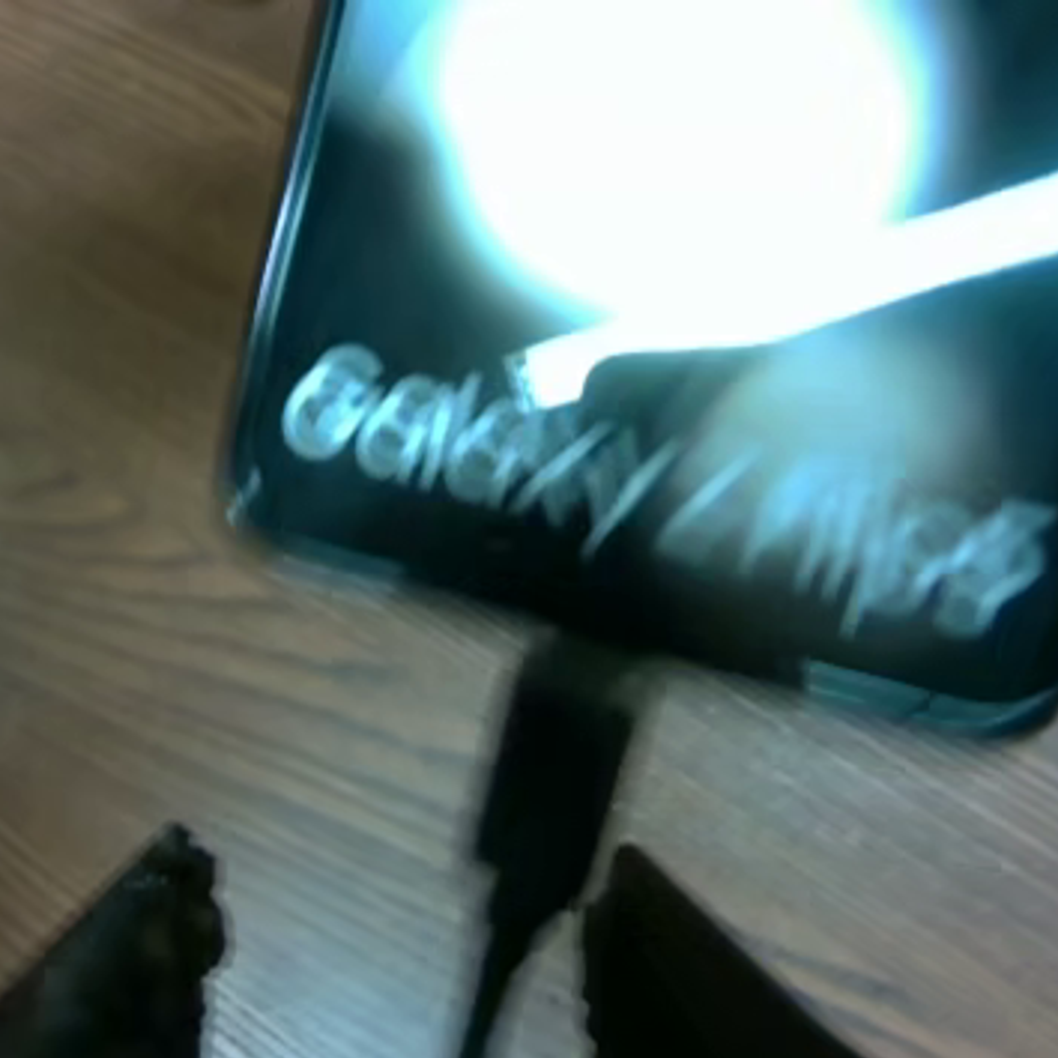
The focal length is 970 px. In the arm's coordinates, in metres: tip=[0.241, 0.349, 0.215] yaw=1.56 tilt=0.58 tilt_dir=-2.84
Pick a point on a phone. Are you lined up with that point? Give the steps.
Phone: at (742, 267)
Where the gripper would land: (558, 729)
Offset right in the picture ≈ 0.029 m
Offset up in the picture ≈ 0.051 m
Picture right, in the arm's axes = (cos(yaw), sin(yaw)) = (cos(1.56), sin(1.56)) = (0.011, 1.000)
Picture up, in the arm's axes = (-sin(yaw), cos(yaw)) = (-1.000, 0.011)
Move = offset right * picture right + offset up * picture up = 0.029 * (0.011, 1.000) + 0.051 * (-1.000, 0.011) = (-0.051, 0.030) m
New position = tip + move = (0.241, 0.349) + (-0.051, 0.030) = (0.190, 0.379) m
Distance to move = sqrt((-0.051)^2 + 0.030^2) = 0.059 m
Lined up (within 0.02 m)? 0.059 >= 0.02, so no
